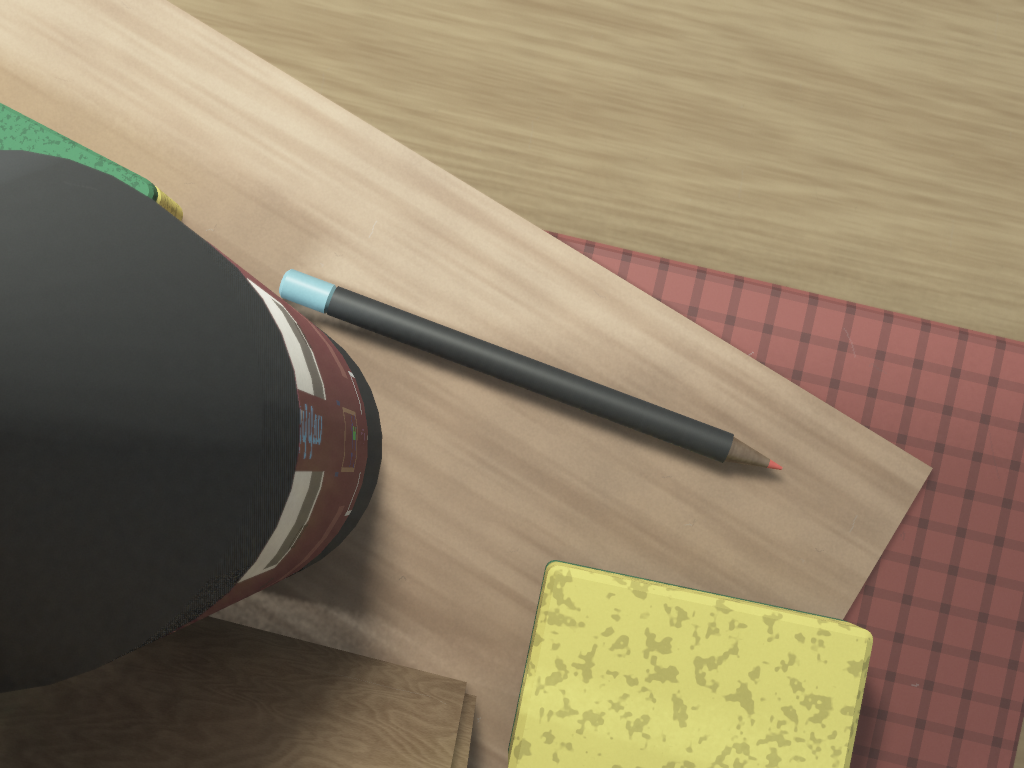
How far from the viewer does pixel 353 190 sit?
0.38 m

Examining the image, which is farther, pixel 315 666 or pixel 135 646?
pixel 315 666

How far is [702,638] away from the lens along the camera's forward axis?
0.35 metres

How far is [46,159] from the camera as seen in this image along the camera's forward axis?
0.19m

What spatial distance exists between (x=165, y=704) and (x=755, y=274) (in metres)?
1.00

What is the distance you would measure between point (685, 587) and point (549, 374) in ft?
0.23

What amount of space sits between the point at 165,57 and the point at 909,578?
0.830 ft

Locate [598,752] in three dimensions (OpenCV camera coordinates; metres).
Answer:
(0.022, 0.093, 0.345)

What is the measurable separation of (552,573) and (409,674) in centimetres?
4.8

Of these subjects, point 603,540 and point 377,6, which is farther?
point 377,6

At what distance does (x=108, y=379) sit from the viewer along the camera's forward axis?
0.528ft

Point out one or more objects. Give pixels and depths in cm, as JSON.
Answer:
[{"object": "pen", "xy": [519, 370], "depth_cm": 36.9}]

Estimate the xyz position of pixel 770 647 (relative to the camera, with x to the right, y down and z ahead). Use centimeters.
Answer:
(6.6, 6.7, 34.6)

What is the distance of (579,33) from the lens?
1.22m

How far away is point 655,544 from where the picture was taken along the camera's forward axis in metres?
0.37

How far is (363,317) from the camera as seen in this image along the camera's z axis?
0.37 metres

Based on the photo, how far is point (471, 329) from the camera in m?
0.38

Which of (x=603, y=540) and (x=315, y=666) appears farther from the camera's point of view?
(x=603, y=540)
